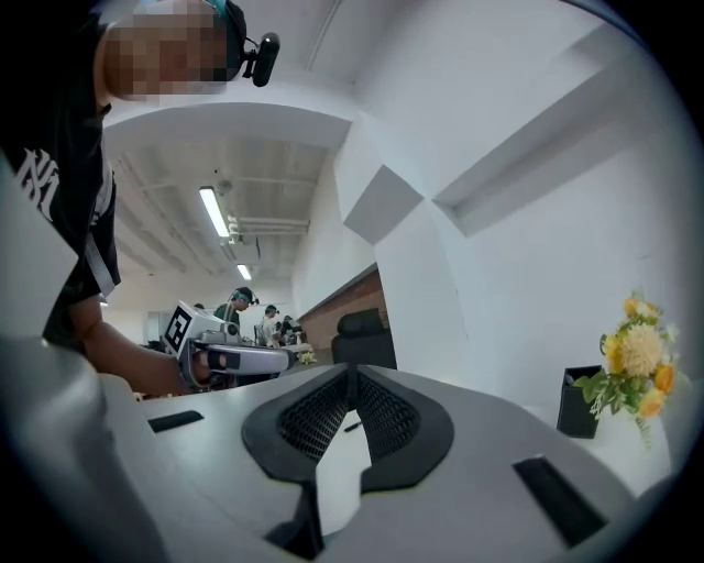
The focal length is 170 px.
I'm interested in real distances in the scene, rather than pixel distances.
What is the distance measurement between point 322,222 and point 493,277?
6.021 feet

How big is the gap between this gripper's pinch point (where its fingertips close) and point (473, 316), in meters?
0.56

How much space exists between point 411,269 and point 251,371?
2.099ft

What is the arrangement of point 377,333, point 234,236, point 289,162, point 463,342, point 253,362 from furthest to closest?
point 234,236 → point 289,162 → point 377,333 → point 463,342 → point 253,362

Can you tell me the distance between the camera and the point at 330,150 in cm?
162.8

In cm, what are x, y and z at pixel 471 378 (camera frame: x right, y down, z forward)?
(37.8, 30.4, 41.5)

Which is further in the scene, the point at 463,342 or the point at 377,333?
the point at 377,333

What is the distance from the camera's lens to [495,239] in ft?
1.58

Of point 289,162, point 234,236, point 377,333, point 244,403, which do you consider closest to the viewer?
point 244,403

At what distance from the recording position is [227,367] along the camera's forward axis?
15.2 cm

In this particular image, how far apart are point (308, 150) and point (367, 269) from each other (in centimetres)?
172.3

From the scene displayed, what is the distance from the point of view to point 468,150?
0.39 meters

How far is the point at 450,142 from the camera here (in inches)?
17.18

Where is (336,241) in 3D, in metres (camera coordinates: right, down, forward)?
(-0.159, -0.412, 1.580)

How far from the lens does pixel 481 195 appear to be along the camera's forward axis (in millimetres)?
501

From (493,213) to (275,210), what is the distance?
9.742 feet

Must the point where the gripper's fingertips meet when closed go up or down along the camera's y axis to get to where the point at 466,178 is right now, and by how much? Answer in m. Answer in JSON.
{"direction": "up", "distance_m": 0.418}

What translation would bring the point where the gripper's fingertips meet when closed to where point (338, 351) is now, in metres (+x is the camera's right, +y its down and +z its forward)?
(-0.093, 0.428, 1.010)

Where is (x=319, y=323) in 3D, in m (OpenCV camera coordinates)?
(-0.579, 0.716, 2.839)

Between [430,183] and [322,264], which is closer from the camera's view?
[430,183]

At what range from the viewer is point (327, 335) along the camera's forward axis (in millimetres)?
2511

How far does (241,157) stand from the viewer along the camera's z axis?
1549 millimetres

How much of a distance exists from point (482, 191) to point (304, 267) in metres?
3.01

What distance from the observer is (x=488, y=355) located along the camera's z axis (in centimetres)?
47.6

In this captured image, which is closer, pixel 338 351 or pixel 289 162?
pixel 338 351

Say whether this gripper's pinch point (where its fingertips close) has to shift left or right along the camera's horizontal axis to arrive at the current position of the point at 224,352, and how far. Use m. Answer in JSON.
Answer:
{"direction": "left", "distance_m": 0.140}

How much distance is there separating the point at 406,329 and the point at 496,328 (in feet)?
1.21
